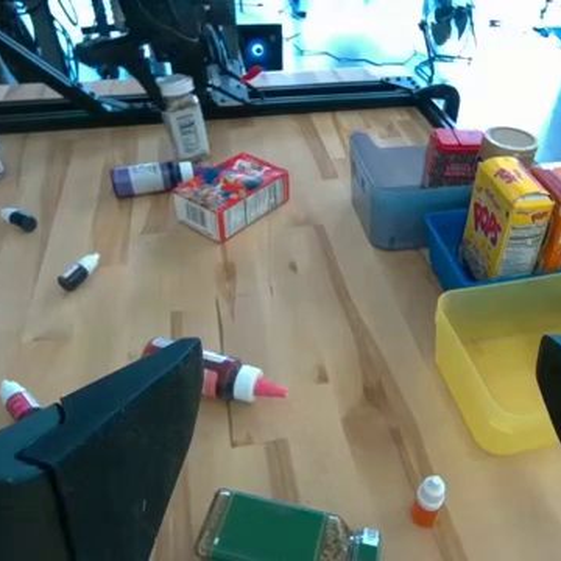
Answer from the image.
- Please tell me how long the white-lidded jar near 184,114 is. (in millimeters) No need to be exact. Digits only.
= 108
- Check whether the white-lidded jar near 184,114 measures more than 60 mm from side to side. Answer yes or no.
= no
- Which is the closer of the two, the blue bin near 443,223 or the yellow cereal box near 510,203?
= yellow cereal box
